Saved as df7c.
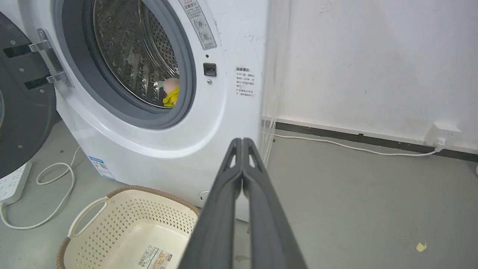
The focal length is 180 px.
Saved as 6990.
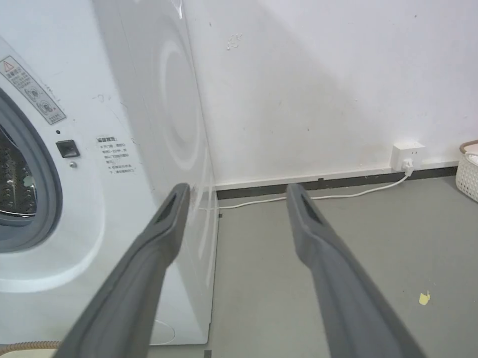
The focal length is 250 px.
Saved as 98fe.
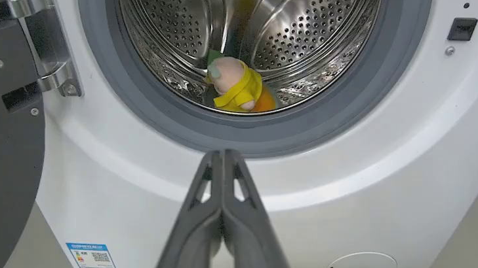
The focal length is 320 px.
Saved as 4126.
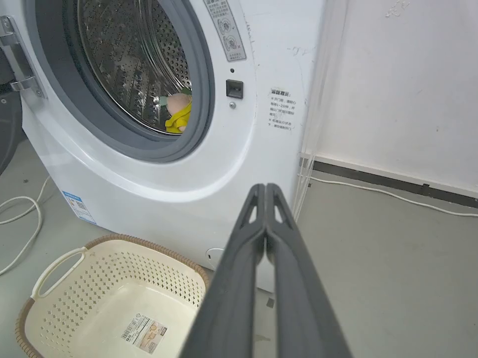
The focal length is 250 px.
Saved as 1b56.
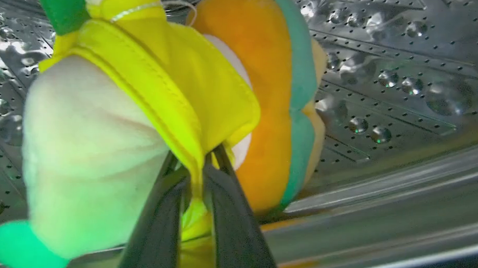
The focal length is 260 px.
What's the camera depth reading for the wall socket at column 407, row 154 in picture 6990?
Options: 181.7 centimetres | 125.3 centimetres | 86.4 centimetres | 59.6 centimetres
86.4 centimetres
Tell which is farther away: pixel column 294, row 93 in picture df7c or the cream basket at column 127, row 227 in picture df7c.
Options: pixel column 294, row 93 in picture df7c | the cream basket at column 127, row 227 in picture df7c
pixel column 294, row 93 in picture df7c
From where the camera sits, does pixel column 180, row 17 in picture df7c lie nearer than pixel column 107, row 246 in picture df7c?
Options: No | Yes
Yes
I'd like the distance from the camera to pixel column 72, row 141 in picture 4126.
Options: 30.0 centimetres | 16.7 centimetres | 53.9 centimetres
53.9 centimetres
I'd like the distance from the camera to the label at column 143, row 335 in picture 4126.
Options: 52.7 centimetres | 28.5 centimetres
52.7 centimetres
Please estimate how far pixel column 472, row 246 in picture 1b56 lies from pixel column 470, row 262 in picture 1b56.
0.5 centimetres
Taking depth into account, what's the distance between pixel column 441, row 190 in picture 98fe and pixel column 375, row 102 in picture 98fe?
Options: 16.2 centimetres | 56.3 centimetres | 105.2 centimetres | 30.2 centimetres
16.2 centimetres
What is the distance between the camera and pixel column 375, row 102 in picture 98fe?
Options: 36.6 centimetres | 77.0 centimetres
36.6 centimetres
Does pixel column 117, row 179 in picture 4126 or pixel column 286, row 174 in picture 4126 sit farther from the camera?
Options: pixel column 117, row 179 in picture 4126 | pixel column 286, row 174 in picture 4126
pixel column 117, row 179 in picture 4126
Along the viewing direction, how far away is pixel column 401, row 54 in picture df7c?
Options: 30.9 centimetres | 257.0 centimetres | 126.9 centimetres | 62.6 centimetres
62.6 centimetres
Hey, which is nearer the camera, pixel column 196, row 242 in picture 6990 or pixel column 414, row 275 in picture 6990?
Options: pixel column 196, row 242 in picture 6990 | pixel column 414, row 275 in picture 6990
pixel column 196, row 242 in picture 6990
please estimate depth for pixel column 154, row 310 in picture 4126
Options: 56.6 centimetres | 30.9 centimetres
56.6 centimetres
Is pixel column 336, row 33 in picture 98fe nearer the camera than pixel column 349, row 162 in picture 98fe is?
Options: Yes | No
No
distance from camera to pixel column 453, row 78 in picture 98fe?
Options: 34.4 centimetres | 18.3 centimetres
34.4 centimetres
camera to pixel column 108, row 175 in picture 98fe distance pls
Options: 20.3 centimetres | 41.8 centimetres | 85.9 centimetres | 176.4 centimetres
41.8 centimetres
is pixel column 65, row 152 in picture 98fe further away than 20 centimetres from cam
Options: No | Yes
Yes
